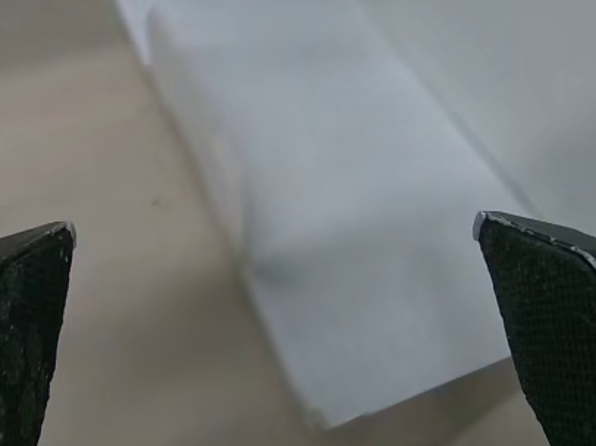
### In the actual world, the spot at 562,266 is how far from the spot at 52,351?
0.074 meters

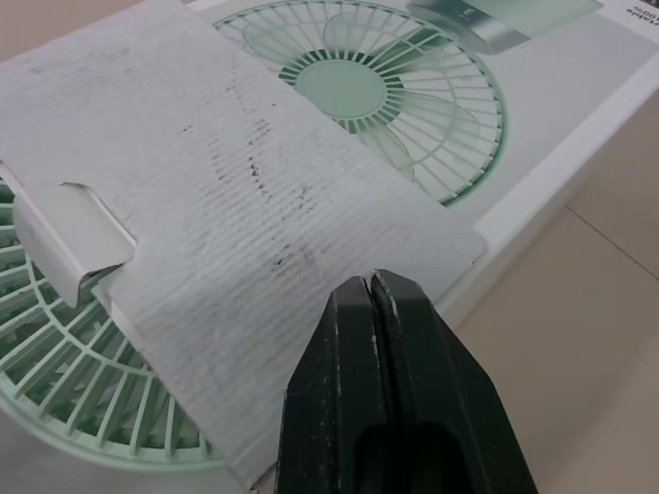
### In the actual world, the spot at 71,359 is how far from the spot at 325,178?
0.078 meters

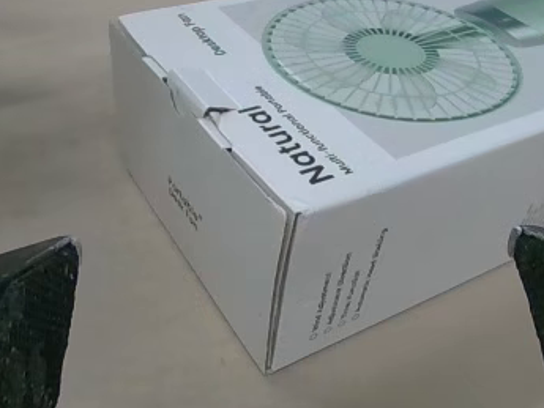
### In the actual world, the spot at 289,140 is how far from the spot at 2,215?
0.140 meters

